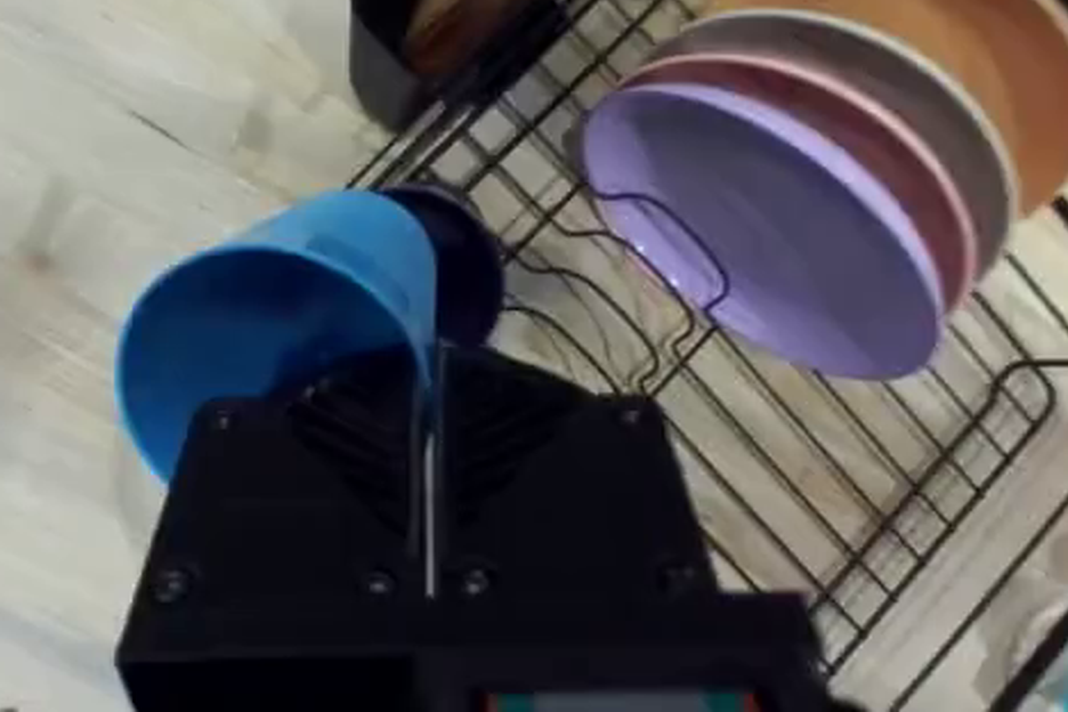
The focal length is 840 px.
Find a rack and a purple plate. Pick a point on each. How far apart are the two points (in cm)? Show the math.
Rack: pixel (879, 487), depth: about 52.8 cm
Purple plate: pixel (829, 286), depth: about 41.1 cm
Difference in the image plane: about 15.6 cm
Depth difference = 52.8 - 41.1 = 11.7 cm
Total distance = sqrt(difference in the image plane^2 + depth difference^2) = sqrt(15.6^2 + 11.7^2) = 19.5 cm
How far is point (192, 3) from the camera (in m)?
0.44
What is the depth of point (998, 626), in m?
0.55
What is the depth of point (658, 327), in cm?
49.3
